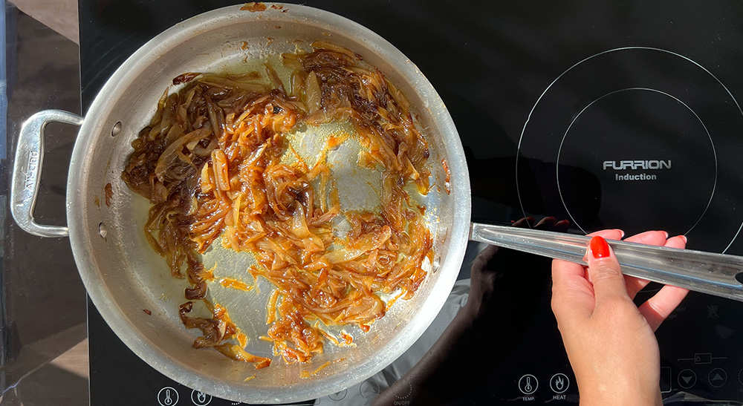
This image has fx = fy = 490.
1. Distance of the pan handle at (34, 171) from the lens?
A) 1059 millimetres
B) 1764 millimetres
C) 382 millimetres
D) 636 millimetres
C) 382 millimetres
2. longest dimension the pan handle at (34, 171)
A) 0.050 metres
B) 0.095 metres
B) 0.095 metres
